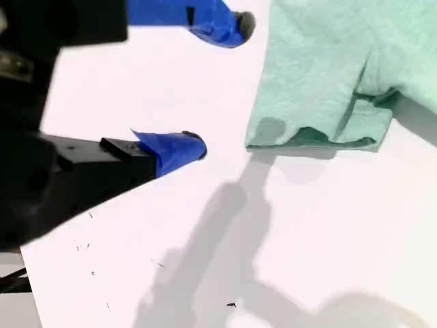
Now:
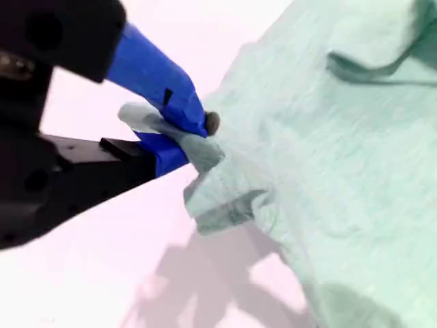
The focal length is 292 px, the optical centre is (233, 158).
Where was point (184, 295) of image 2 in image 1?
[207, 231]
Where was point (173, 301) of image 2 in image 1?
[195, 239]
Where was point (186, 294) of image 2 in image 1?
[209, 229]
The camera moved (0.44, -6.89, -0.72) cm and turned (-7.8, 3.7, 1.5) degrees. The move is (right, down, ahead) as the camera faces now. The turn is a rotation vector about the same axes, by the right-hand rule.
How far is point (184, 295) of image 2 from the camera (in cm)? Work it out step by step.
Match in image 1: (207, 231)
Lens distortion: too large to triangulate
Depth by eye ≈ 18.4 cm
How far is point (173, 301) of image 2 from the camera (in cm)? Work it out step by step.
Match in image 1: (195, 239)
Lens distortion: too large to triangulate
Depth by eye ≈ 18.9 cm
